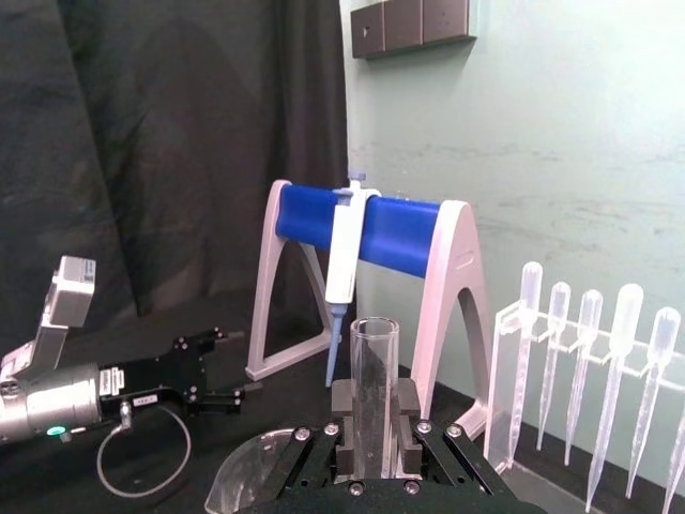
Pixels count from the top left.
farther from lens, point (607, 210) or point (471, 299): Point (607, 210).
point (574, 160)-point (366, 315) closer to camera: Point (574, 160).
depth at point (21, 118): 25 in.
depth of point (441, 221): 15 in.
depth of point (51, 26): 25 in.
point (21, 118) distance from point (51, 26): 6 in.
